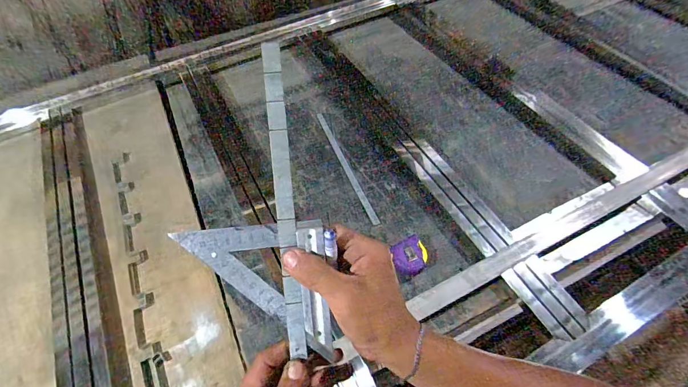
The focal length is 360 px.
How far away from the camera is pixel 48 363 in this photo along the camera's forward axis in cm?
64.0

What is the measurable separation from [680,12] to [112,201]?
5.851 ft

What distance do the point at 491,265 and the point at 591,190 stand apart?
1.097 ft

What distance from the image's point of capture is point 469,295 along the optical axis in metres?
0.682

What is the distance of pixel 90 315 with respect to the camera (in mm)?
677

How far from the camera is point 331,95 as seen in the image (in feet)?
3.370

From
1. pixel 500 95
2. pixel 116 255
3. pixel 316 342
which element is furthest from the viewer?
pixel 500 95

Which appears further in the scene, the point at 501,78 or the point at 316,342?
the point at 501,78

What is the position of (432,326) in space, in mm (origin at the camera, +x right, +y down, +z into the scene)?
(163, 246, 662)

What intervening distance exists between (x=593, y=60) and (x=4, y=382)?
1.585 metres

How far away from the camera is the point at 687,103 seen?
96.8 centimetres

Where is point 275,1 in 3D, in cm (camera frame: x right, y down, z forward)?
(-33.0, -92.2, 172.0)

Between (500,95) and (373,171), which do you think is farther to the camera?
(500,95)

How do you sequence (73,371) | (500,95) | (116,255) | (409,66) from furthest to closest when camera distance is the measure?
1. (409,66)
2. (500,95)
3. (116,255)
4. (73,371)

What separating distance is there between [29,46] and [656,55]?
2.198m

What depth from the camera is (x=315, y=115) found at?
0.992 m

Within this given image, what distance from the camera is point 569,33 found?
3.676ft

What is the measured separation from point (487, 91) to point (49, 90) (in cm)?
171.1

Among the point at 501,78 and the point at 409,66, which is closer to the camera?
the point at 501,78

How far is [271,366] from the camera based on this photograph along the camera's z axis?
0.304 meters

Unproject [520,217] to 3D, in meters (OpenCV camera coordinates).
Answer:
(0.390, 0.052, 0.790)

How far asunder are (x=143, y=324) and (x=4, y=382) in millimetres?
236

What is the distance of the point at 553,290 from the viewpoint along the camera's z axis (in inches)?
26.66
